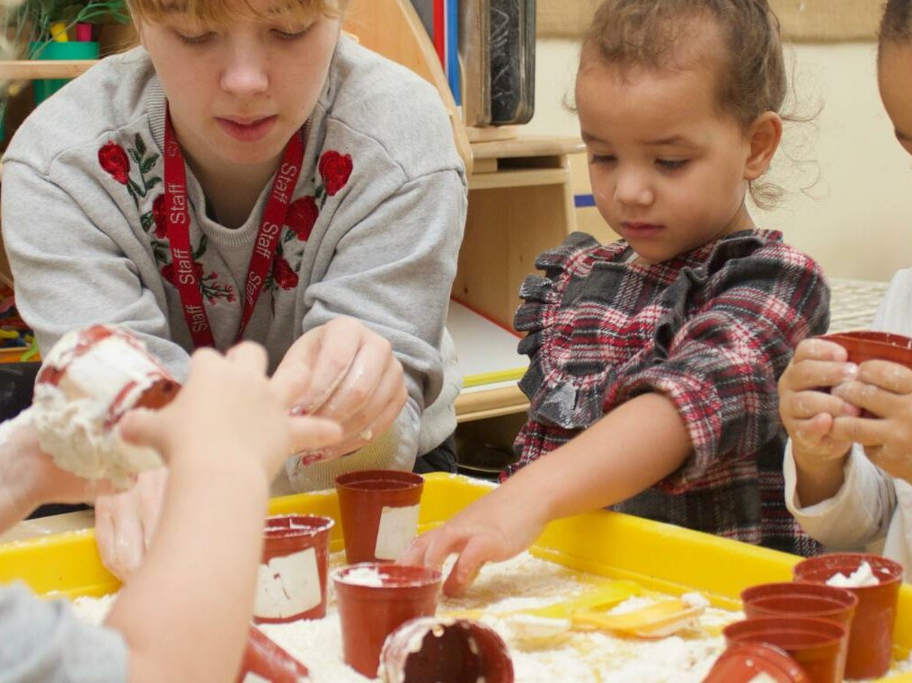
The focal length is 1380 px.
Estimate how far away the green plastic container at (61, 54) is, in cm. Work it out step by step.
Endpoints: (30, 56), (99, 56)
Physical size: about 9.3 cm
Size in pixels = 99 - 30 = 69 px
Distance = focal length * physical size / size in pixels = 1380 * 9.3 / 69 = 186.0 cm
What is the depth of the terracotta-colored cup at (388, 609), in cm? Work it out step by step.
Endpoints: (375, 562), (375, 678)
Physical size: about 7.1 cm
Size in pixels = 678 - 562 = 116 px
Distance = focal length * physical size / size in pixels = 1380 * 7.1 / 116 = 84.5 cm
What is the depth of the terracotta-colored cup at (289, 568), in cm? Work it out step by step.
Endpoints: (298, 514), (289, 622)
Physical size: about 7.5 cm
Size in pixels = sqrt((298 - 289)^2 + (622 - 514)^2) = 108 px
Distance = focal length * physical size / size in pixels = 1380 * 7.5 / 108 = 95.8 cm
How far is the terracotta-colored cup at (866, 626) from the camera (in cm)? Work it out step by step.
Endpoints: (849, 552), (850, 680)
Physical size: about 7.7 cm
Size in pixels = sqrt((850 - 849)^2 + (680 - 552)^2) = 128 px
Distance = focal length * physical size / size in pixels = 1380 * 7.7 / 128 = 83.0 cm
